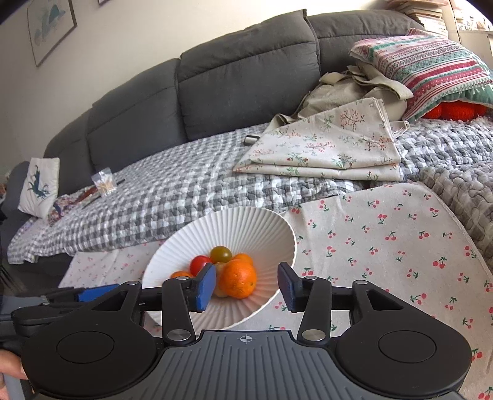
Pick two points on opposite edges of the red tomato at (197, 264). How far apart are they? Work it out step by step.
True span ~ 3.1 cm
Opposite edges: (190, 271), (207, 256)
Span in the image = sqrt((207 - 190)**2 + (271 - 256)**2) = 23 px
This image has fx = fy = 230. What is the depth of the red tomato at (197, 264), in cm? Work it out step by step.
Depth = focal length * true span / span in the image = 230 * 3.1 / 23 = 31.0 cm
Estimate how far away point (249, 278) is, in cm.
23.4
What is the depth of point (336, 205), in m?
0.325
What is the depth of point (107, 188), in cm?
64.6
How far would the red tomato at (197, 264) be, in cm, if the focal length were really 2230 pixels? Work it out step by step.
Depth = focal length * true span / span in the image = 2230 * 3.1 / 23 = 300.6 cm
